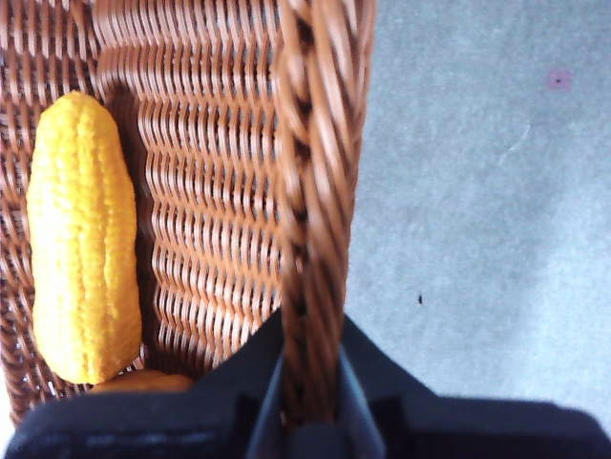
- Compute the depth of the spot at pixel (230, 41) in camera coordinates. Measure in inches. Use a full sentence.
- The spot at pixel (230, 41) appears at a camera distance of 6.1 inches.
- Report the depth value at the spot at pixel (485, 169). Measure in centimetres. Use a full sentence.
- The spot at pixel (485, 169) has a depth from the camera of 23.7 centimetres.
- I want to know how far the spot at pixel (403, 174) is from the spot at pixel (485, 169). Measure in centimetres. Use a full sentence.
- The segment joining the spot at pixel (403, 174) and the spot at pixel (485, 169) has a length of 4.5 centimetres.
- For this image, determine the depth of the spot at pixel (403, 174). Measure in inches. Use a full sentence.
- Along the camera's viewing axis, the spot at pixel (403, 174) is 10.1 inches out.
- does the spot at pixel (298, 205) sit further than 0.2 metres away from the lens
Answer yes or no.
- no
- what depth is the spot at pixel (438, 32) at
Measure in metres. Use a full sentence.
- The distance from the camera to the spot at pixel (438, 32) is 0.241 metres.
